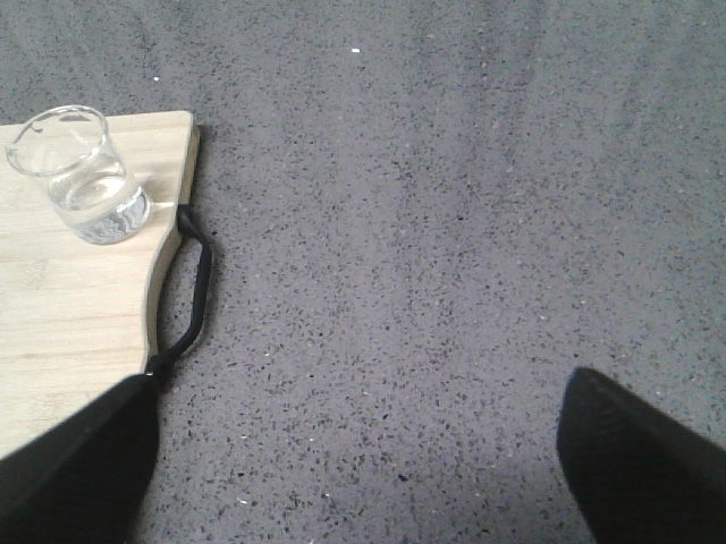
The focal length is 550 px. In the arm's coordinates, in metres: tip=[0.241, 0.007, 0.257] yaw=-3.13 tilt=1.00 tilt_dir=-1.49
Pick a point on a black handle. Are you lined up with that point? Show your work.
Black handle: pixel (160, 363)
Where the gripper would land, going straight down: (411, 541)
Error right in the picture: about -0.115 m
Error up in the picture: about 0.079 m
Picture right, in the arm's axes = (cos(yaw), sin(yaw)) = (cos(-3.13), sin(-3.13)) = (-1.000, -0.012)
Picture up, in the arm's axes = (-sin(yaw), cos(yaw)) = (0.012, -1.000)
Move = error right * picture right + error up * picture up = -0.115 * (-1.000, -0.012) + 0.079 * (0.012, -1.000) = (0.116, -0.078) m
New position = tip + move = (0.241, 0.007) + (0.116, -0.078) = (0.357, -0.071) m
Length of the move = sqrt(0.116^2 + (-0.078)^2) = 0.140 m
Lined up (within 0.02 m)? 0.140 >= 0.02, so no
